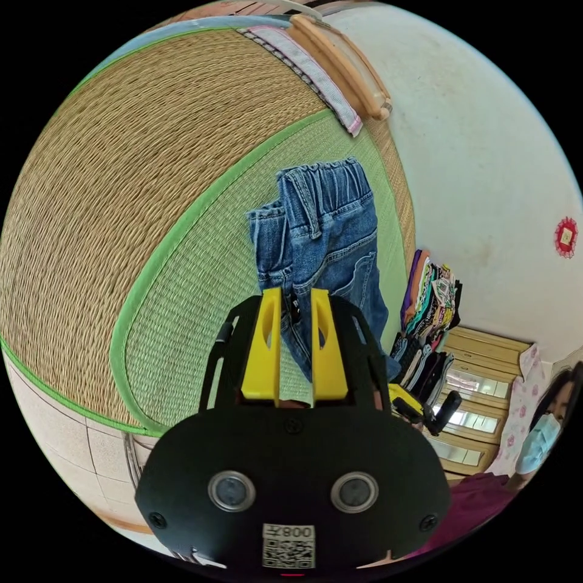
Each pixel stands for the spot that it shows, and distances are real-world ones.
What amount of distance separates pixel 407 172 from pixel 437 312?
2.535 ft

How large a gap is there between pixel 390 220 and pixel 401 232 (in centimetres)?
17.0

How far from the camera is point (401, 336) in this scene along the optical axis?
38.23 inches

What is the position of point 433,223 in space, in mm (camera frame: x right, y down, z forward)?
(829, -435, 752)

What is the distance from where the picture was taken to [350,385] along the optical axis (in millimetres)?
65

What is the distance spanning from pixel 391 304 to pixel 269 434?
83.0 centimetres

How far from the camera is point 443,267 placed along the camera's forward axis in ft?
2.731

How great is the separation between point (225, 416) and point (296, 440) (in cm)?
2.5

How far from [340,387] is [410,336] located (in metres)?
1.153

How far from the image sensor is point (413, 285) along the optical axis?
0.884m

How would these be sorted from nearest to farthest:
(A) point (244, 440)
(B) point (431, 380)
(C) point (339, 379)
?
(A) point (244, 440) < (C) point (339, 379) < (B) point (431, 380)

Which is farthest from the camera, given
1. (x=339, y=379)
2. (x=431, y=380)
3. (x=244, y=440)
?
(x=431, y=380)

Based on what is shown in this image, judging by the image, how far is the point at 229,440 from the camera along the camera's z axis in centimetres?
4.2

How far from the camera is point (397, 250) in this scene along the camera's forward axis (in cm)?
63.8

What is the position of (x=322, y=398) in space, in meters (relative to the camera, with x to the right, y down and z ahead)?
(0.012, 0.041, 0.062)

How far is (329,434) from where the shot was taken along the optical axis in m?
0.044

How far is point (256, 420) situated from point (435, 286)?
3.789 feet

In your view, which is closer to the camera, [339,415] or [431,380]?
[339,415]

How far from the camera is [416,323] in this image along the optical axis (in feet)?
2.864

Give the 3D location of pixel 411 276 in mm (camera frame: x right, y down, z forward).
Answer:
(728, -126, 902)

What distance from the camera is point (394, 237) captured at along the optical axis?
58.6cm

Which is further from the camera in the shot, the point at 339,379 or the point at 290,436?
the point at 339,379

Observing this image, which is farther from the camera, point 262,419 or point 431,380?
point 431,380
